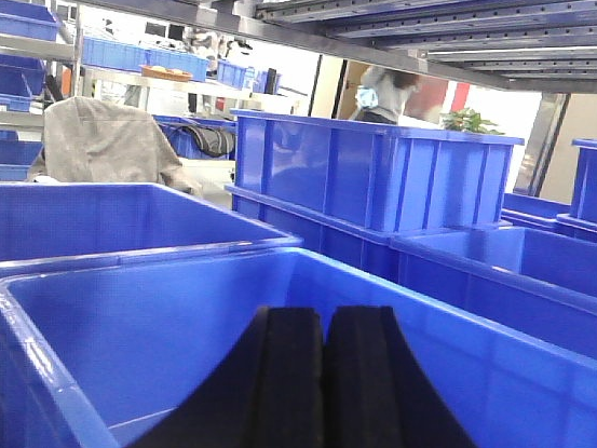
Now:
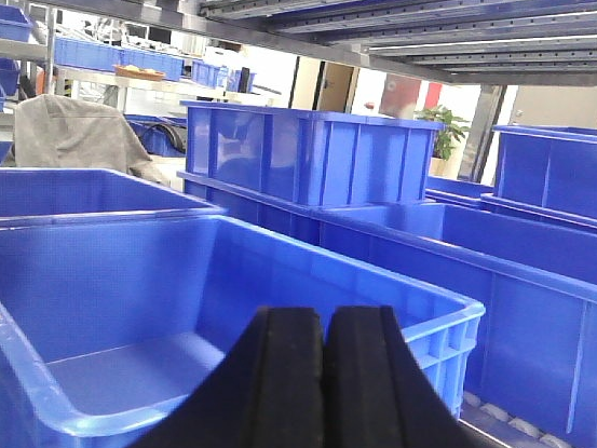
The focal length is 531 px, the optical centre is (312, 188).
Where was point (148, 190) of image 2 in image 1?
[207, 212]
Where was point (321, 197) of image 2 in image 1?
[397, 222]
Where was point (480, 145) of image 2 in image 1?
[540, 156]
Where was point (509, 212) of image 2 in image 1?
[590, 236]
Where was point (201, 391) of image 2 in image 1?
on the gripper
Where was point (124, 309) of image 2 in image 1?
[194, 360]
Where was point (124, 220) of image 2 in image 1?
[196, 257]
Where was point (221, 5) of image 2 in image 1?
[281, 8]
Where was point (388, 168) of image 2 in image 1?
[465, 189]
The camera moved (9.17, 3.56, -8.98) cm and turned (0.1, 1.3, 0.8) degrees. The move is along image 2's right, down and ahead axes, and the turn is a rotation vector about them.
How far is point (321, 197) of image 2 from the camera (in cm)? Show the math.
Match in image 1: (397, 222)
Lens distortion: small
With the camera's turn undone = (397, 222) rotated by (-0.1, -1.3, -0.8) degrees = (385, 222)
Parallax in x = 385 - 321 = 64 px
Pixels from centre = 385 - 312 = 73 px
Depth = (focal length * move right - pixels from centre * move ahead) / parallax = (531 * 9.17 - 73 * (-8.98)) / 64 = (4869.27 - (-655.54)) / 64 = 5524.81 / 64 = 86.3 cm
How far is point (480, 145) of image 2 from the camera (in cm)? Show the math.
Match in image 1: (540, 156)
Lens distortion: small
With the camera's turn undone = (540, 156) rotated by (-0.1, -1.3, -0.8) degrees = (525, 154)
Parallax in x = 525 - 480 = 45 px
Pixels from centre = 525 - 312 = 213 px
Depth = (focal length * move right - pixels from centre * move ahead) / parallax = (531 * 9.17 - 213 * (-8.98)) / 45 = (4869.27 - (-1912.74)) / 45 = 6782.01 / 45 = 150.7 cm
